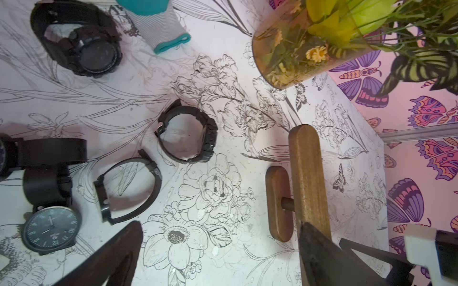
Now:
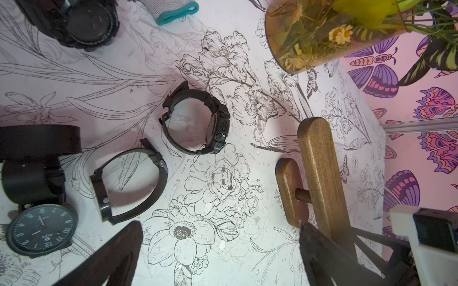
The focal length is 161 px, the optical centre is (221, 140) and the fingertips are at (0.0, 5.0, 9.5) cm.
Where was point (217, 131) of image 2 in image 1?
[205, 142]
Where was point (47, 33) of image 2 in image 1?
[64, 66]
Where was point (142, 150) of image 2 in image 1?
[139, 160]
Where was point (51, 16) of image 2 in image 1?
[68, 54]
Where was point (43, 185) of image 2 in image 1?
[55, 189]
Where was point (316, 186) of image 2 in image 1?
[301, 191]
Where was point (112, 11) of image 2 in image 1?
[116, 47]
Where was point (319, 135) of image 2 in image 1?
[305, 141]
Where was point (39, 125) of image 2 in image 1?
[54, 139]
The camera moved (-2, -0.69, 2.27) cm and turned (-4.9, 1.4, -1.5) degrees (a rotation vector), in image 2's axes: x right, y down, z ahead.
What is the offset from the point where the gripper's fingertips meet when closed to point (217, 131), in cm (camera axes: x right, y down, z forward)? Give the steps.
Match in image 1: (205, 142)
Lens distortion: small
With the camera's turn undone = (205, 142) rotated by (4.9, -1.4, 1.5) degrees = (201, 128)
Disparity in x = 201 - 217 = -16 px
Pixels from centre = 201 - 221 = -20 px
Depth = (focal length · move right - pixels from centre · move ahead) / disparity = (161 · (-2) - (-20) · 2.27) / (-16) = (-322 - (-45.4)) / (-16) = -276.6 / (-16) = 17.3 cm
Right of the camera ≈ -0.4 cm
Down from the camera ≈ -0.8 cm
From the fingertips = (right, down, depth) - fingertips = (-0.4, -0.8, 17.3) - (0.0, 5.0, 9.5) = (-0.4, -5.8, 7.8) cm
If I closed now, would that point be between the fingertips? no
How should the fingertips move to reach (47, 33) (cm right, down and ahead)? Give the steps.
Match in image 1: (64, 66)
Lens distortion: small
With the camera's turn undone = (64, 66) rotated by (4.9, -1.4, 1.5) degrees = (51, 42)
Disparity in y = 42 - 33 = 9 px, too small to triangulate
Depth by eye ≈ 13.7 cm
Right of the camera ≈ -14.9 cm
Down from the camera ≈ -8.5 cm
From the fingertips = (right, down, depth) - fingertips = (-14.9, -8.5, 13.7) - (0.0, 5.0, 9.5) = (-14.9, -13.5, 4.2) cm
If I closed now, would that point be between the fingertips? no
